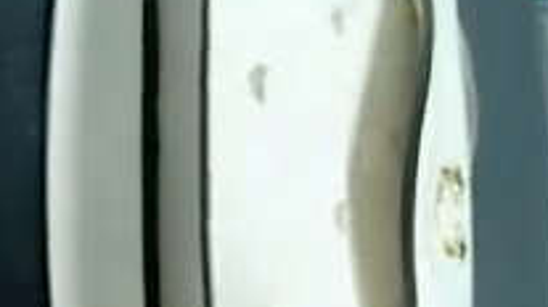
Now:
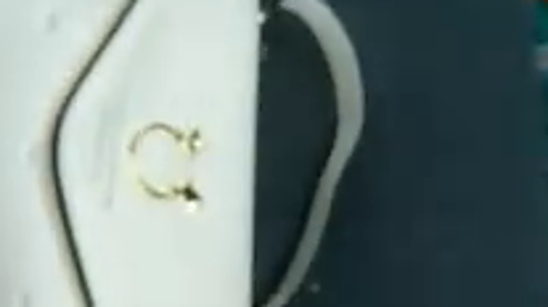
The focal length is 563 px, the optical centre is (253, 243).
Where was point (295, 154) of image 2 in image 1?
hidden
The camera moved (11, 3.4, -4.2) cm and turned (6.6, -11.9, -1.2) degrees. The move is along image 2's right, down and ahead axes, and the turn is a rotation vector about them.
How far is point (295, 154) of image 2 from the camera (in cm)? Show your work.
Same point in image 1: hidden, so can't triangulate
Depth ≈ 28.8 cm
